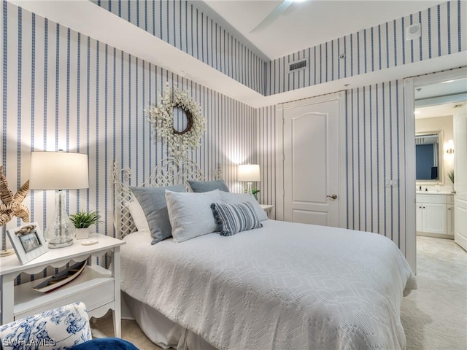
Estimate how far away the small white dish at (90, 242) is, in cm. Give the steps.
Edges: (80, 244), (98, 241)
True size ~ 12.7 cm
Apparent size = sqrt((98 - 80)**2 + (244 - 241)**2) = 18 px
Focal length ~ 240 px
Distance = focal length * true size / apparent size = 240 * 12.7 / 18 = 169.3 cm
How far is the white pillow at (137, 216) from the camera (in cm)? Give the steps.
Edges: (131, 200), (145, 232)
True size ~ 31.4 cm
Apparent size = sqrt((145 - 131)**2 + (232 - 200)**2) = 35 px
Distance = focal length * true size / apparent size = 240 * 31.4 / 35 = 215.3 cm
